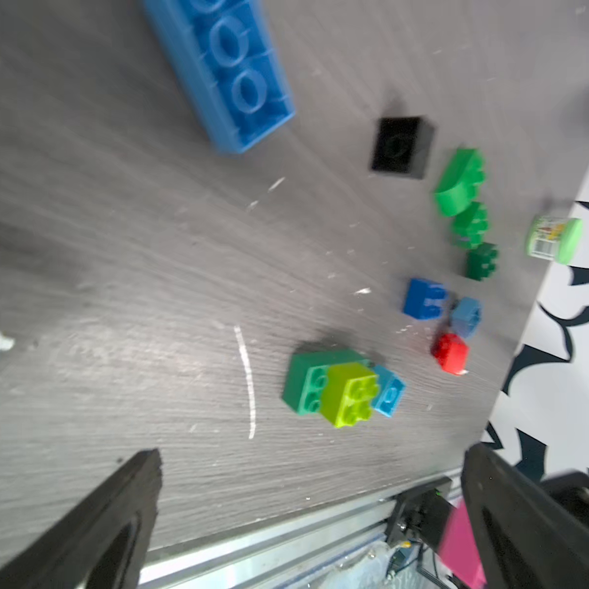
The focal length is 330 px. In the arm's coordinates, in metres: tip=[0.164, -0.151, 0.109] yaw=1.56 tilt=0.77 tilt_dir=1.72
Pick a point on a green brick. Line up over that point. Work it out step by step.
Green brick: pixel (307, 377)
Spot straight below the gripper: (173, 344)
Offset right in the image ≈ 0.070 m
Offset up in the image ≈ -0.041 m
Image right, in the arm's axes = (cos(yaw), sin(yaw)) = (cos(1.56), sin(1.56)) = (0.011, 1.000)
Image up, in the arm's axes = (-sin(yaw), cos(yaw)) = (-1.000, 0.011)
Move = offset right × image right + offset up × image up = 0.070 × (0.011, 1.000) + (-0.041) × (-1.000, 0.011) = (0.042, 0.070) m
New position = tip + move = (0.164, -0.151) + (0.042, 0.070) = (0.206, -0.081) m
Distance to move = √(0.042² + 0.070²) = 0.082 m
Lined up before moving (within 0.02 m)? 0.082 ≥ 0.02, so no
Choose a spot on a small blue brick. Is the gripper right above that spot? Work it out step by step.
Small blue brick: pixel (425, 297)
Spot straight below the gripper: (173, 344)
Offset right in the image ≈ 0.207 m
Offset up in the image ≈ -0.031 m, after correcting for the viewing angle (in raw pixels, the point is above the landing spot)
Image right, in the arm's axes = (cos(yaw), sin(yaw)) = (cos(1.56), sin(1.56)) = (0.011, 1.000)
Image up, in the arm's axes = (-sin(yaw), cos(yaw)) = (-1.000, 0.011)
Move = offset right × image right + offset up × image up = 0.207 × (0.011, 1.000) + (-0.031) × (-1.000, 0.011) = (0.033, 0.207) m
New position = tip + move = (0.164, -0.151) + (0.033, 0.207) = (0.197, 0.056) m
Distance to move = √(0.033² + 0.207²) = 0.210 m
Lined up (within 0.02 m)? 0.210 ≥ 0.02, so no
